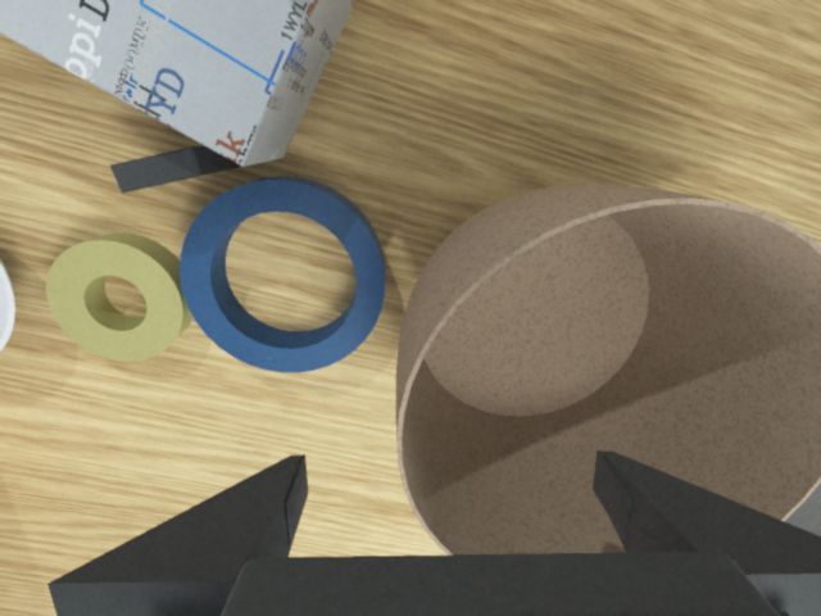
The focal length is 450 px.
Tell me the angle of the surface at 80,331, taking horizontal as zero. Around 0 deg.
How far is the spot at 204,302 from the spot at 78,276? Around 6.6 centimetres.
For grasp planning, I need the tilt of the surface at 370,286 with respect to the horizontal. Around 0 deg.
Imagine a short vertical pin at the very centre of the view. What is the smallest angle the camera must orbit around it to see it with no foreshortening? Around 69 deg.
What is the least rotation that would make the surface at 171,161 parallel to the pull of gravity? Around 89 deg.
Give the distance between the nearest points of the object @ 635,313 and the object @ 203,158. Around 10.3 centimetres.
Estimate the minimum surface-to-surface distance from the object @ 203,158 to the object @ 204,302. Around 0.9 centimetres.
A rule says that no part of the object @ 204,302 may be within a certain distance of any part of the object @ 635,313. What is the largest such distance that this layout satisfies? Around 1.4 centimetres.
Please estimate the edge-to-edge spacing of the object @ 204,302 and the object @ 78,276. Around 0.5 centimetres.
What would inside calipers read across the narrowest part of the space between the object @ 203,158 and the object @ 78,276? Around 3.7 centimetres.
